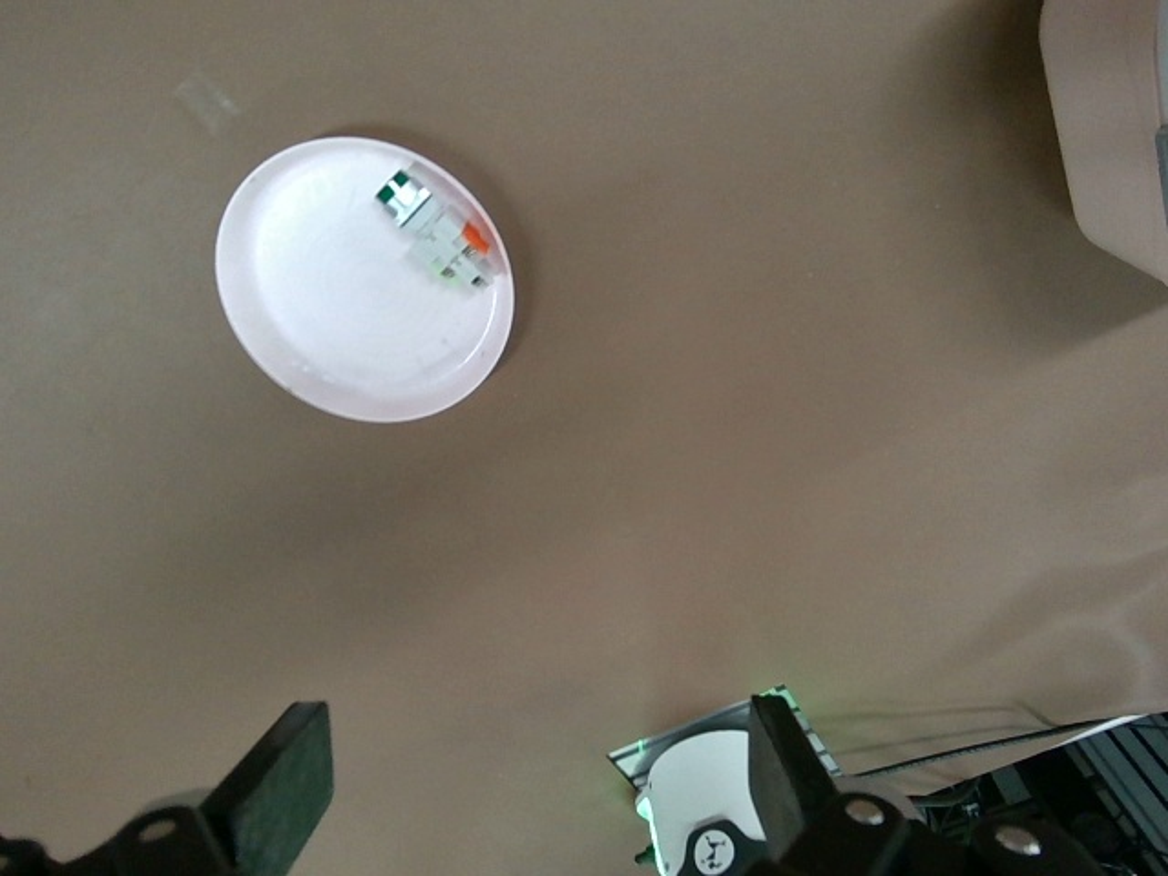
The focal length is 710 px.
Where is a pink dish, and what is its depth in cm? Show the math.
Location: (336, 311)
Opposite edges: (255, 170), (474, 389)
Span in the image = sqrt((474 - 255)**2 + (389 - 170)**2) = 310 px
Actual span ~ 18.7 cm
Distance from the camera = focal length * actual span / span in the image = 710 * 18.7 / 310 = 42.8 cm
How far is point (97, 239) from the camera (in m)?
0.441
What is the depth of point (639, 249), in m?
0.460
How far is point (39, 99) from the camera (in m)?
0.402
